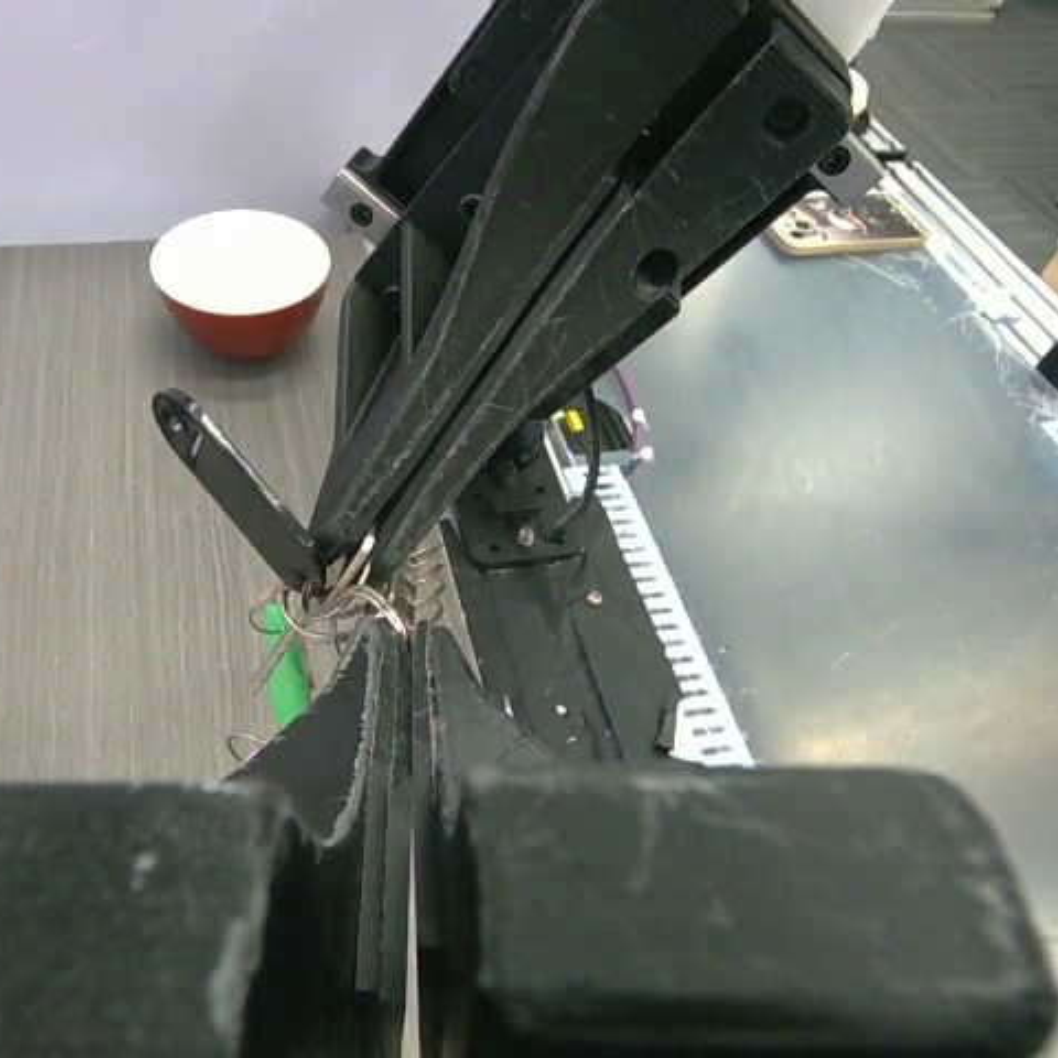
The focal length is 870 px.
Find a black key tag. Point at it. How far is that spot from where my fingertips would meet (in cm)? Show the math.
Where the fingertips would meet: pixel (407, 639), depth ≈ 14.9 cm
Black key tag: pixel (228, 474), depth ≈ 15.8 cm
Ahead = object depth - fingertip depth = 15.8 - 14.9 = 0.9 cm
Right of the fingertips ≈ -3.3 cm
Down from the fingertips ≈ -2.9 cm
Distance = sqrt(ahead^2 + right^2 + down^2) = sqrt(0.9^2 + (-3.3)^2 + (-2.9)^2) = 4.5 cm
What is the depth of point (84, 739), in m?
0.420
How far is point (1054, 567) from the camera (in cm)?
54.6
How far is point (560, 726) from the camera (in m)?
0.448
